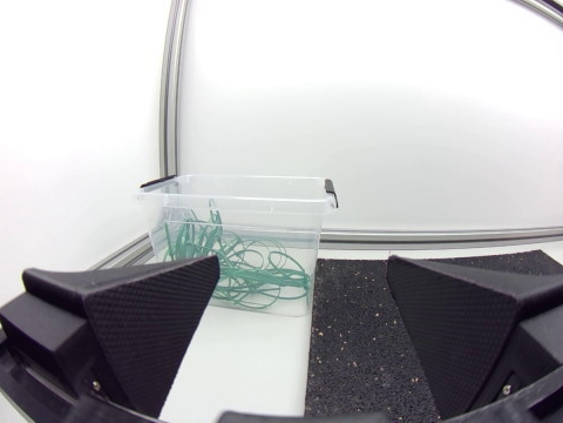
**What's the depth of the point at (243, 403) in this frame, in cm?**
The depth is 21.5 centimetres.

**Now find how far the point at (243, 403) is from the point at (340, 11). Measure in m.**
My estimate is 0.748 metres.

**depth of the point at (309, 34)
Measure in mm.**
I'd estimate 525 millimetres.

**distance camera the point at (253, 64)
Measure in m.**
0.563 metres or so.

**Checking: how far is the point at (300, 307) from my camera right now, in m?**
Roughly 0.363 metres from the viewpoint.

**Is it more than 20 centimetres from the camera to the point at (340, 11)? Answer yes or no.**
yes

